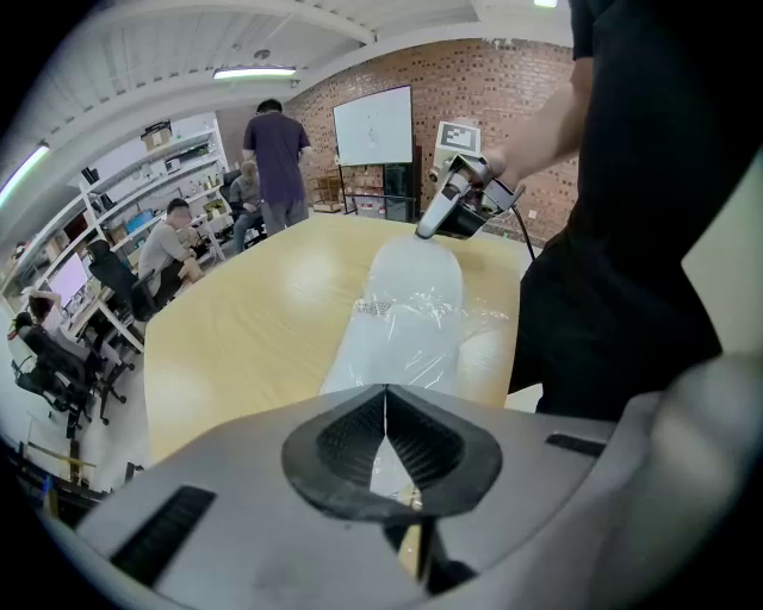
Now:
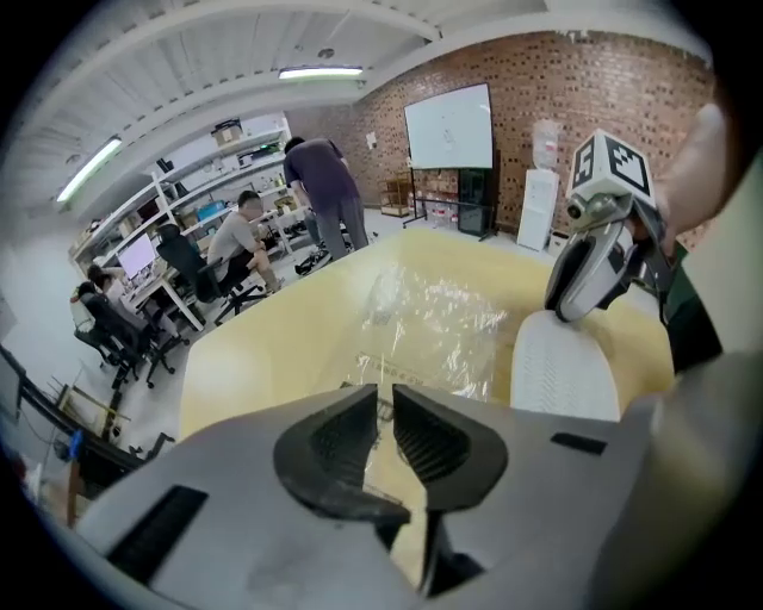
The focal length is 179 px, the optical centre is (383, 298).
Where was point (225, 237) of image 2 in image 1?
[154, 249]
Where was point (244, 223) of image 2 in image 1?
[172, 232]
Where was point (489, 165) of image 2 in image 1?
[409, 159]
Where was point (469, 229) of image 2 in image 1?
[396, 219]
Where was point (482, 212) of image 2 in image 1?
[406, 203]
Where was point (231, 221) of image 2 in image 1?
[158, 231]
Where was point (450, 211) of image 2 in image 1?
[377, 204]
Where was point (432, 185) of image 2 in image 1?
[359, 181]
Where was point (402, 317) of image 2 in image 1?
[297, 266]
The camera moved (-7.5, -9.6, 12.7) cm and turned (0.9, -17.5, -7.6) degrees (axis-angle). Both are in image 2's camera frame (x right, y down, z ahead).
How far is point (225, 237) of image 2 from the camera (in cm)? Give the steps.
Same point in image 1: (154, 249)
Lens distortion: too large to triangulate
Depth ≈ 113.4 cm
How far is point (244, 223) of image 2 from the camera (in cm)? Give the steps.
Same point in image 1: (172, 232)
Lens distortion: too large to triangulate
Depth ≈ 119.3 cm
